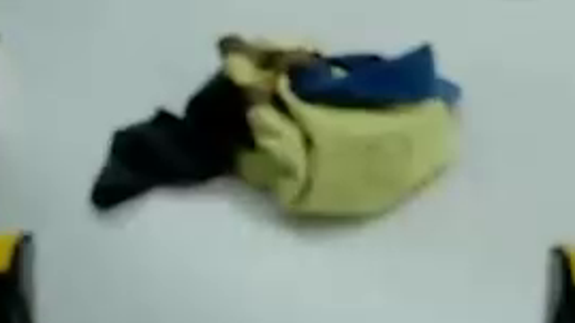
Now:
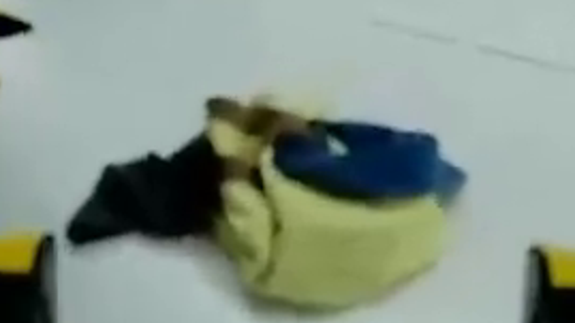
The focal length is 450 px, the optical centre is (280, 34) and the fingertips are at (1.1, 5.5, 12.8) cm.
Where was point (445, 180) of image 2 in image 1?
[445, 89]
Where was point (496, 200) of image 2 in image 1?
[490, 116]
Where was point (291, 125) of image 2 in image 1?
[297, 58]
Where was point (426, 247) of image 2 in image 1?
[438, 150]
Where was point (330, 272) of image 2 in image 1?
[361, 178]
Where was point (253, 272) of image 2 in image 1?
[291, 192]
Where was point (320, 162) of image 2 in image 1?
[332, 83]
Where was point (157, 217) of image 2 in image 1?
[181, 164]
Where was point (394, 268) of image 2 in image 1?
[414, 170]
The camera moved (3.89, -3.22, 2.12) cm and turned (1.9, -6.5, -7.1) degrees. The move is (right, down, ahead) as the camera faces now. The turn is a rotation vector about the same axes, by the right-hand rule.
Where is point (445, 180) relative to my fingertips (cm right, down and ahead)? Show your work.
Match in image 1: (445, 89)
Lens distortion: too large to triangulate
Depth by eye ≈ 29.8 cm
Right of the camera ≈ 12.0 cm
Down from the camera ≈ 10.6 cm
From the fingertips = (right, down, depth) - fingertips = (12.0, 10.6, 29.8) - (1.1, 5.5, 12.8) = (10.9, 5.1, 17.0) cm
Is that point where the fingertips would close? no
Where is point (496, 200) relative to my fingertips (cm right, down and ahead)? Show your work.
Match in image 1: (490, 116)
Lens distortion: too large to triangulate
Depth by eye ≈ 29.2 cm
Right of the camera ≈ 16.2 cm
Down from the camera ≈ 12.4 cm
From the fingertips = (right, down, depth) - fingertips = (16.2, 12.4, 29.2) - (1.1, 5.5, 12.8) = (15.1, 6.9, 16.4) cm
Is that point where the fingertips would close? no
